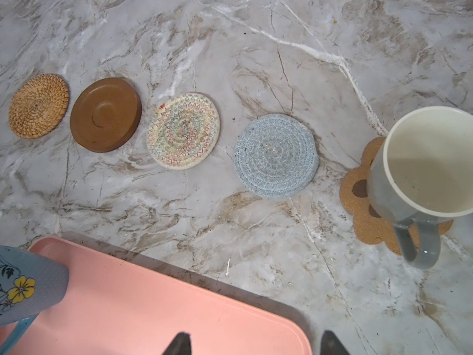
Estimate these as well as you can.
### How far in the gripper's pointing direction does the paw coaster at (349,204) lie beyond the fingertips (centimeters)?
~20.0 cm

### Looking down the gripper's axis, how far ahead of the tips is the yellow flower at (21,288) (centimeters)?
~13.9 cm

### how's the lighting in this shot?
fairly even and soft

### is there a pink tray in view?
yes, there's a pink tray at the bottom.

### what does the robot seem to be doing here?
maybe sorting mugs and coasters

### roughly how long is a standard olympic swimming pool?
50 metres

